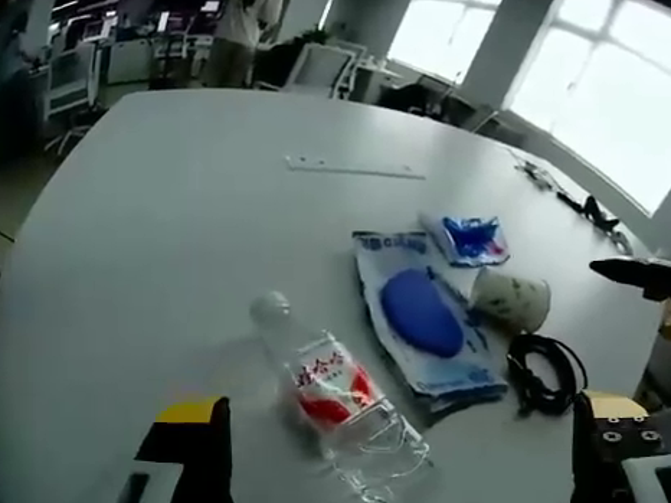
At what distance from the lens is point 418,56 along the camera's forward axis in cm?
333.0

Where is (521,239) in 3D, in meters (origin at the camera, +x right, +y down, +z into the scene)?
(0.359, -0.027, 0.514)

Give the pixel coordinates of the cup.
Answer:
[511, 299]

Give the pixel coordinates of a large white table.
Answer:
[161, 218]

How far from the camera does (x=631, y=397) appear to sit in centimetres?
24.4

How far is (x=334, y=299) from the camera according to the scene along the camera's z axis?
11.57 inches

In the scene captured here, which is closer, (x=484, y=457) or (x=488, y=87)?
(x=484, y=457)

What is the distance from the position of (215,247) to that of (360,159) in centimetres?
37.9

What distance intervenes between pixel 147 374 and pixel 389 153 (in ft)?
2.080

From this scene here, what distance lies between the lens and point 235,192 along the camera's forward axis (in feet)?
1.306

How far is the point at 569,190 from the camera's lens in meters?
1.118

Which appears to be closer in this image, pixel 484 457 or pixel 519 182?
pixel 484 457

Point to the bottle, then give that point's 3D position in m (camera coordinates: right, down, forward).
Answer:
[334,398], at (-0.003, 0.083, 0.160)

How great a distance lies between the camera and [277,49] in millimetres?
1952

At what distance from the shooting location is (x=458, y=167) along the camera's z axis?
0.739 metres

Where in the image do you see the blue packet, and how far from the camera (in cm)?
[468, 241], 41.6 cm

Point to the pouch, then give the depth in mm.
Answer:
(424, 325), 277 mm

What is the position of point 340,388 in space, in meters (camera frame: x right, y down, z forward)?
(0.001, 0.079, 0.166)

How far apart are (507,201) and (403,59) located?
3872 mm

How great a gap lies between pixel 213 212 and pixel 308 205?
0.424 feet

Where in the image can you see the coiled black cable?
(542, 369)

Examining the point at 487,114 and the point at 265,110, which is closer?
the point at 265,110

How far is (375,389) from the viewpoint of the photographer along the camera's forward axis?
17.1 centimetres
